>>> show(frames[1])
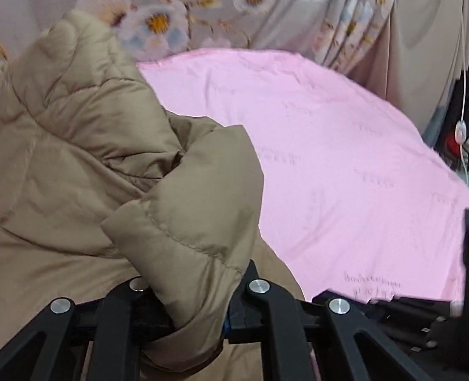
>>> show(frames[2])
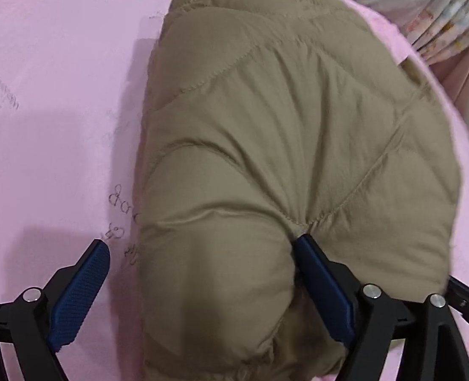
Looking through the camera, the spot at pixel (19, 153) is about 14.9 cm away.
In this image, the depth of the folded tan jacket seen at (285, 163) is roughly 11.7 cm.
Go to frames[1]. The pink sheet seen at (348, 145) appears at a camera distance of 56.4 cm.
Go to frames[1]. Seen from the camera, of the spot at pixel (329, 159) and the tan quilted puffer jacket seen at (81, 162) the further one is the spot at pixel (329, 159).
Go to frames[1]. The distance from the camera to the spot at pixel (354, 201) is 43.2 cm.
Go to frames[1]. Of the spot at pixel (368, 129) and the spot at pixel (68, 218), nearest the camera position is the spot at pixel (68, 218).
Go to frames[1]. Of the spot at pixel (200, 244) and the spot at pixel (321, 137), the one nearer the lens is the spot at pixel (200, 244).
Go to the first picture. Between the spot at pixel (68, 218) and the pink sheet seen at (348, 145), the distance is 57.9 cm.
